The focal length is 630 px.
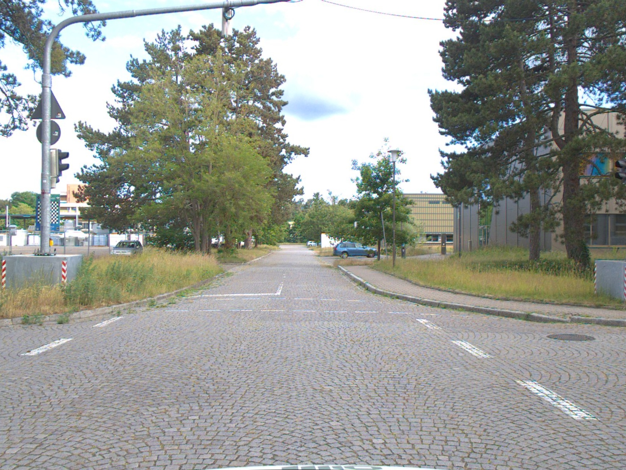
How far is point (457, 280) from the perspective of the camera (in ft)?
65.3

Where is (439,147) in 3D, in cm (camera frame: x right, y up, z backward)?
(643, 422, -3232)

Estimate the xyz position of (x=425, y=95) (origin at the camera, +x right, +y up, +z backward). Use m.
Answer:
(6.03, 7.10, -33.84)

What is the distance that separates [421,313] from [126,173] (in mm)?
37260

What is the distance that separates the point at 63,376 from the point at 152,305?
806 cm

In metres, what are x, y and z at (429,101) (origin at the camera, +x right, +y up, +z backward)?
(6.22, 6.77, -33.71)

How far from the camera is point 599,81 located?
85.3 ft

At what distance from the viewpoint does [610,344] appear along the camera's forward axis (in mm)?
9624

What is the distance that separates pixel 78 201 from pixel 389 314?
4338cm

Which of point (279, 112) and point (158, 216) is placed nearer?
point (158, 216)

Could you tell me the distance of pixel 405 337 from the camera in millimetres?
10037

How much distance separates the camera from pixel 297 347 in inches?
356

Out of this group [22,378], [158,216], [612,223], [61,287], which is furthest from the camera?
[612,223]

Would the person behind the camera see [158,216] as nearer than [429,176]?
No

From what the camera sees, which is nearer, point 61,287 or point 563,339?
point 563,339

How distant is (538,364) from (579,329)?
4.16 m

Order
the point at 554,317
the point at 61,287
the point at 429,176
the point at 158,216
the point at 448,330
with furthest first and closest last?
the point at 158,216 → the point at 429,176 → the point at 554,317 → the point at 61,287 → the point at 448,330

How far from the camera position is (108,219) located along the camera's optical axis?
50.0 m

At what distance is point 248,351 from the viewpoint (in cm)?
859

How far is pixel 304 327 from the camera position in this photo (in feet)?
36.2

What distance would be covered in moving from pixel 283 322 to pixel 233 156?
32879 millimetres

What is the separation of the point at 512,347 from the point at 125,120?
47.5 meters

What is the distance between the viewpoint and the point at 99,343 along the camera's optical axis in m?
9.30
